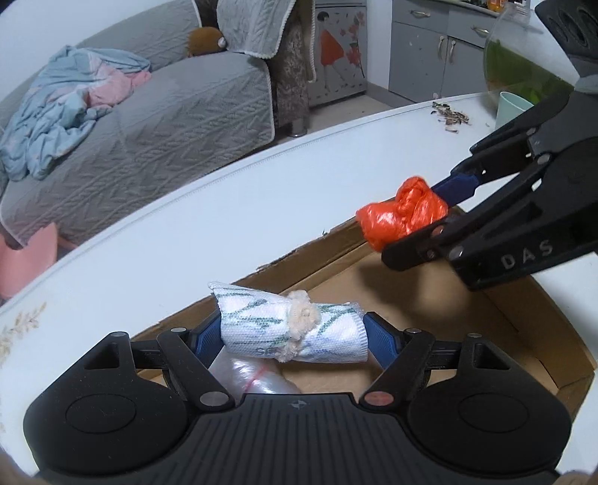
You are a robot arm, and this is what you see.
more distant of pixel (404, 41) / pixel (125, 439) - pixel (404, 41)
nearer of pixel (381, 94) and pixel (464, 115) - pixel (464, 115)
pixel (286, 355) distance from lens - 12.7 cm
